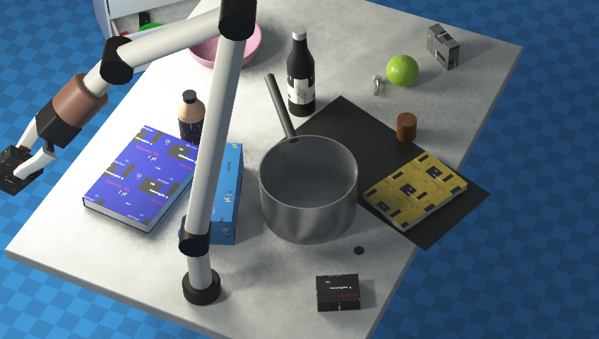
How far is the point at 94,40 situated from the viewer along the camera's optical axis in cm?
418.8

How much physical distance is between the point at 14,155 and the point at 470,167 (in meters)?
1.730

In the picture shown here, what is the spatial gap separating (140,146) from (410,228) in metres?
0.604

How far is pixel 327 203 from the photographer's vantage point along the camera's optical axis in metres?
2.807

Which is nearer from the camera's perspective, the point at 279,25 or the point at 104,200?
the point at 104,200

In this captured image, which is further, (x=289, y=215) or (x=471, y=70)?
(x=471, y=70)

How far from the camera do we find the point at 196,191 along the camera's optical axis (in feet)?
7.936

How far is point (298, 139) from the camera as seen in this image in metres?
2.787

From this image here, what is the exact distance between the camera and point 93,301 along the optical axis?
3.520m

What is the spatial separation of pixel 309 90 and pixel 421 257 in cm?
83.5

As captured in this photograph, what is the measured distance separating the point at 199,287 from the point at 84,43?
174.1 cm

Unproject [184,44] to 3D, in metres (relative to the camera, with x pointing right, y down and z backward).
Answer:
(-0.186, -0.201, -2.188)

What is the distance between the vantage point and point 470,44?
10.241 ft

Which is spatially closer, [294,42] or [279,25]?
[294,42]

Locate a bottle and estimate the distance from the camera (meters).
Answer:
[191, 117], 2.849 meters

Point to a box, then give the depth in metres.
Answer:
(443, 46), 3.037 metres

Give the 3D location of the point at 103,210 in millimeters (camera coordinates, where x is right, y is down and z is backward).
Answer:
(-404, 84, -2797)

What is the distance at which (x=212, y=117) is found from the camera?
2274mm

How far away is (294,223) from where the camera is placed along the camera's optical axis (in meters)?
2.692
